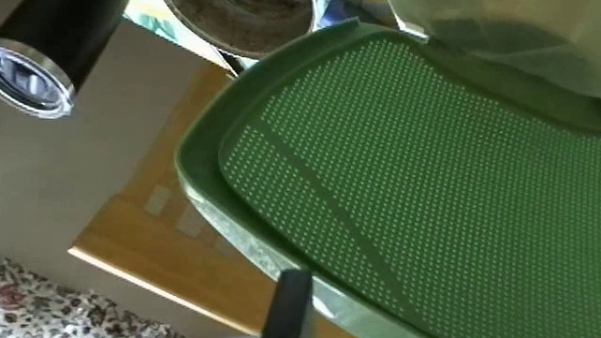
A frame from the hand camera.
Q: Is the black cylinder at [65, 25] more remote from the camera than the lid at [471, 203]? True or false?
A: true
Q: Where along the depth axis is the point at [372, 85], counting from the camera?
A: I'd estimate 0.34m.
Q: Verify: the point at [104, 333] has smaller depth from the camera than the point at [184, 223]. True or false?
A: false
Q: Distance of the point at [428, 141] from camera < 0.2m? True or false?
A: false
